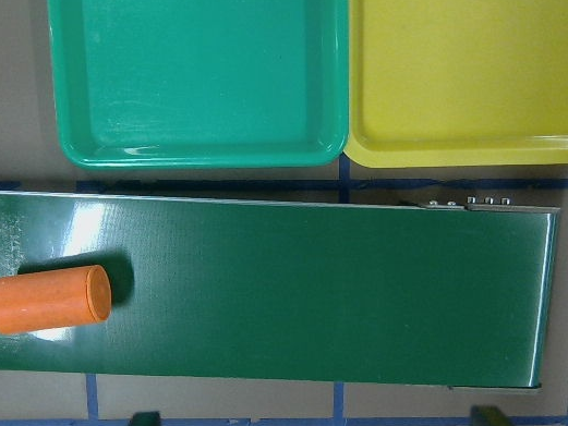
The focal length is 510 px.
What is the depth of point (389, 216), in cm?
40.6
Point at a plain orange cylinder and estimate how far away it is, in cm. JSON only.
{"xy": [68, 296], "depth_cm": 38.7}
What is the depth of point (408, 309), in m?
0.42
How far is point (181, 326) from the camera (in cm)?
42.1
